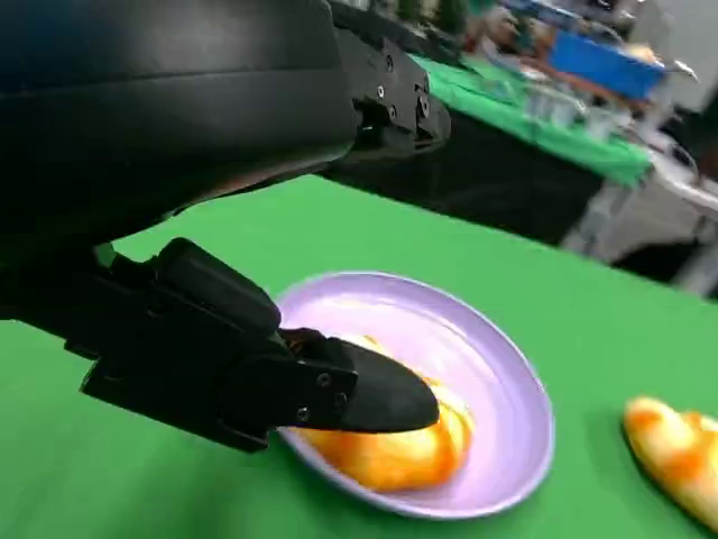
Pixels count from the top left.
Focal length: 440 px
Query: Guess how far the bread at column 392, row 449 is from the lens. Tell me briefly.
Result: 21.6 cm.
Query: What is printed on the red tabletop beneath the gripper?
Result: The tabletop is green and looks plain.
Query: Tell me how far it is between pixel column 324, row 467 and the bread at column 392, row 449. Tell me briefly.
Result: Roughly 3.4 cm in a straight line.
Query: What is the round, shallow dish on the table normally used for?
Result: It is normally used for holding or serving food.
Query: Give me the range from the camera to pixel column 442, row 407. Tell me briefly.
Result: Maybe 24.3 cm.
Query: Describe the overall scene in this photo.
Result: A black robotic gripper reaches over a light purple plate holding a bread-like item on a green surface. Another bread-like item lies on the surface to the right. In the blurry background there is another green-topped table with assorted items on it, including something blue.
